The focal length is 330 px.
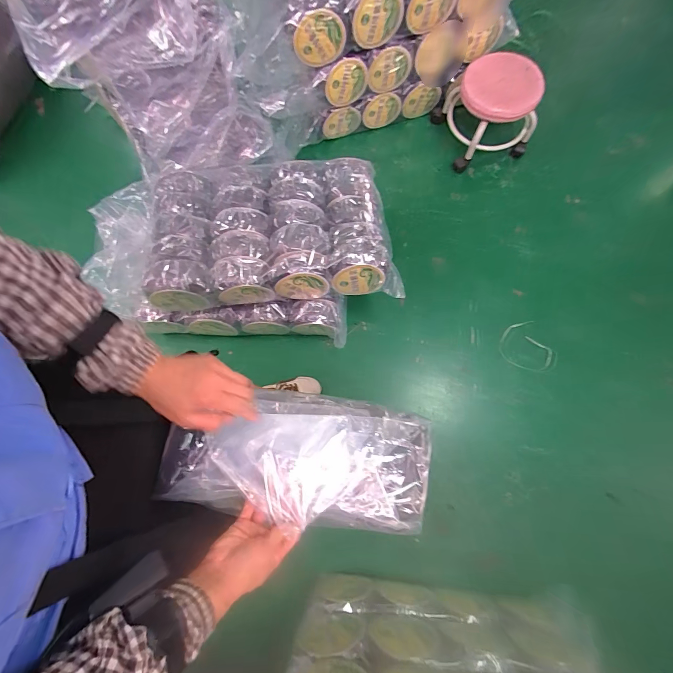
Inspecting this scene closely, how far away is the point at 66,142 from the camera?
5.091 feet

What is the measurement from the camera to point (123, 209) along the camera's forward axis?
105.8 cm

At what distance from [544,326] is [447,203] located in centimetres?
57.1

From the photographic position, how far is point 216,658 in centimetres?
99.7

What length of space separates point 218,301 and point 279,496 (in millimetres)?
662

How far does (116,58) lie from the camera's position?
90.2cm

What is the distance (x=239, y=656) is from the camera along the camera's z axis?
39.20 inches

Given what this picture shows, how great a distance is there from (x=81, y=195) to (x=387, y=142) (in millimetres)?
1548

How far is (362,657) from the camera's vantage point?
68.6cm

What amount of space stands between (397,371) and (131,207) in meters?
1.021

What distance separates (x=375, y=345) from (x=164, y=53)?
1060 millimetres

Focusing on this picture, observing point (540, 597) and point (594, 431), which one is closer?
point (540, 597)

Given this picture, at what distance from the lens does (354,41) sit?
100.2cm

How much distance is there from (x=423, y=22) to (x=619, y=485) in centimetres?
157.2

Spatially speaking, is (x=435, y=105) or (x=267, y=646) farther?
(x=435, y=105)

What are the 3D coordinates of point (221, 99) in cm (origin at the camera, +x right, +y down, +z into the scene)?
(-37.0, -76.5, 107.5)

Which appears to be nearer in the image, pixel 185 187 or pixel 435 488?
pixel 185 187

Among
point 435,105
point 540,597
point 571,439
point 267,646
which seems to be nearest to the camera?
point 540,597

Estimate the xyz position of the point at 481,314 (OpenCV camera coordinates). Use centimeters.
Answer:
(50.4, -7.8, 116.1)

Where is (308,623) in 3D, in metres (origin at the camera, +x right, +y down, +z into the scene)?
(-0.067, 0.692, 0.805)

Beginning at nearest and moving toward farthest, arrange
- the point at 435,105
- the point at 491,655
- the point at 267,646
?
the point at 491,655 < the point at 267,646 < the point at 435,105

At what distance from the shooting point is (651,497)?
1065 millimetres

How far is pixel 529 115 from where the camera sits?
1140mm
